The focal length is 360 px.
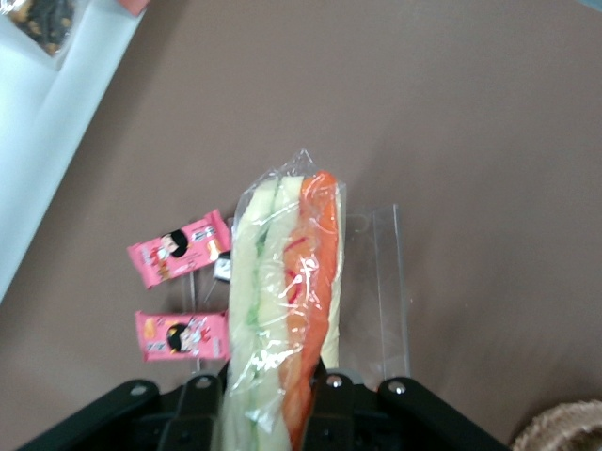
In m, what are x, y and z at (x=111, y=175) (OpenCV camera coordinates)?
(-0.257, -0.068, 0.478)

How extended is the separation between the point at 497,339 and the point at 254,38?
47.4 centimetres

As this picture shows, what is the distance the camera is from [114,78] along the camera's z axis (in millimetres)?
479

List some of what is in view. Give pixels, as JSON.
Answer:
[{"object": "clear-wrapped sandwich", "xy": [282, 301]}]

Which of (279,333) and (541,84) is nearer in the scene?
(279,333)

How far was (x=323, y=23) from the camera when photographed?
0.45 meters

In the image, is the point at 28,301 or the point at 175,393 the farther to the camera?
the point at 28,301

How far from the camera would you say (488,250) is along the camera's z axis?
427 mm

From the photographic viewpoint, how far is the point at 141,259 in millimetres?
402

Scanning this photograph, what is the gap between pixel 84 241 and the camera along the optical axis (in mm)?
482

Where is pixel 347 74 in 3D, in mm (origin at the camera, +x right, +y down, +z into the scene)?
(52, -187, 446)

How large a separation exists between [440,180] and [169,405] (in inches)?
15.85

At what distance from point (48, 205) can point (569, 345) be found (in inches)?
26.78

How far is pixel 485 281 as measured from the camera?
42.7 cm

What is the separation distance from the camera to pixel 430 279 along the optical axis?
0.43 metres

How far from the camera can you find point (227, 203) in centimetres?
46.0

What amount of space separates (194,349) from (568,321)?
428mm

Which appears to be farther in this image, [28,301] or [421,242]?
[28,301]
